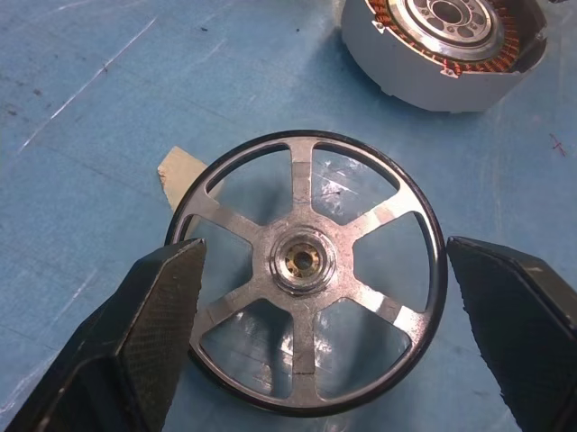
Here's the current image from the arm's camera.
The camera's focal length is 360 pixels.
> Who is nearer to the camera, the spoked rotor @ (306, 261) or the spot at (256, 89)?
The spoked rotor @ (306, 261)
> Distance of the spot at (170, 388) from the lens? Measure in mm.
75 mm
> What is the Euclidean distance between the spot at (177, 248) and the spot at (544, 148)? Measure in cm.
18.9 cm
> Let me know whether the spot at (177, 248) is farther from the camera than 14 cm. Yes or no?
No
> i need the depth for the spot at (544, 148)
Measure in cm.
17.9 cm
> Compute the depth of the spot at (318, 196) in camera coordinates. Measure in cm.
14.2 cm
